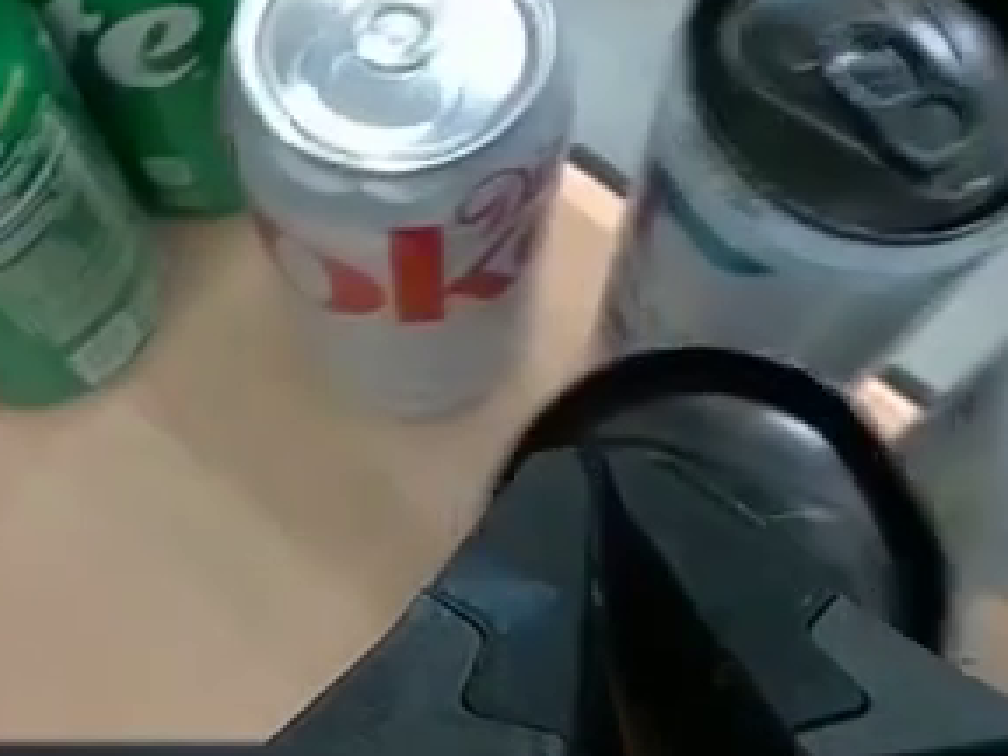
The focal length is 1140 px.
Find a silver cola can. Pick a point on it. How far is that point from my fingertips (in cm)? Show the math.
Where the fingertips would meet: pixel (617, 512), depth ≈ 10.9 cm
Silver cola can: pixel (400, 110), depth ≈ 19.1 cm
Ahead = object depth - fingertip depth = 19.1 - 10.9 = 8.2 cm
Right of the fingertips ≈ -2.8 cm
Down from the fingertips ≈ -5.3 cm
Distance = √(ahead² + right² + down²) = √(8.2² + (-2.8)² + (-5.3)²) = 10.2 cm
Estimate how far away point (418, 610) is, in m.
0.073
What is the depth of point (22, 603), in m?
0.275
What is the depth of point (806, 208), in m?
0.149
